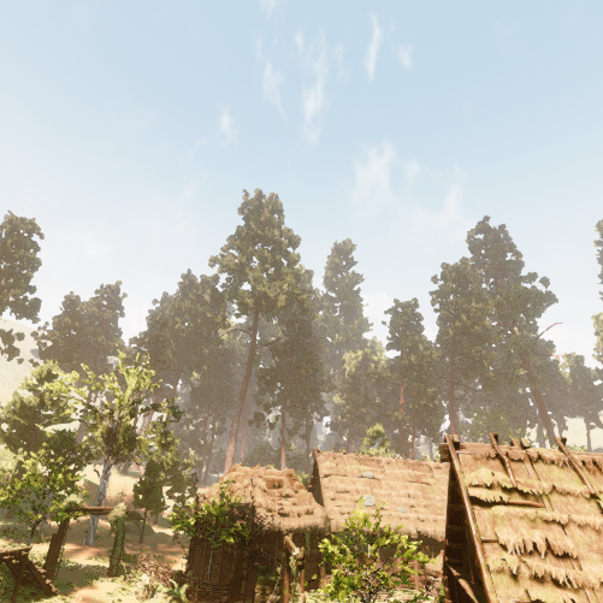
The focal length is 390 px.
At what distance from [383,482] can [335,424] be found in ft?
140

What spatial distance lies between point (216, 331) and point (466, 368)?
42700 millimetres

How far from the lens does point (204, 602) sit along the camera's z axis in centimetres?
1867

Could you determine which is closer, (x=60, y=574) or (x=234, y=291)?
(x=60, y=574)

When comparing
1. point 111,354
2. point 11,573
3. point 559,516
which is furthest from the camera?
point 111,354

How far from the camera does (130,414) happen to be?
3130 centimetres

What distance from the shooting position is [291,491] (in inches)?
986

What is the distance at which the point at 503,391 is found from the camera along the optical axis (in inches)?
3074

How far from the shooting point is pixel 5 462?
93.1ft

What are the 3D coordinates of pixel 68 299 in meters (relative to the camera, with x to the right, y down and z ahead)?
(-37.51, -0.29, 59.02)

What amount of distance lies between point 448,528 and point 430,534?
1457cm

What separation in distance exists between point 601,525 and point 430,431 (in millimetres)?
58284

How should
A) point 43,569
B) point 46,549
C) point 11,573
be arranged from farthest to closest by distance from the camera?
point 46,549, point 11,573, point 43,569

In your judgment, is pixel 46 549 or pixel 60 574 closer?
pixel 60 574

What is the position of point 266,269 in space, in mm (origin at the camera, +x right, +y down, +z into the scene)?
(-6114, -5422, 65002)

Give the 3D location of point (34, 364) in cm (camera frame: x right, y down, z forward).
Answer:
(-3942, 930, 5392)

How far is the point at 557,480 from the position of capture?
12.1 metres

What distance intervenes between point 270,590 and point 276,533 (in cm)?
465

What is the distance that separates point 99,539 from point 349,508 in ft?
64.3

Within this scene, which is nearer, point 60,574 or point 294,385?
point 60,574

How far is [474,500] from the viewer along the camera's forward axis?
38.3 ft

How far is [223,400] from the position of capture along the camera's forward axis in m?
69.5

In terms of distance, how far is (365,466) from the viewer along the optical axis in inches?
1213
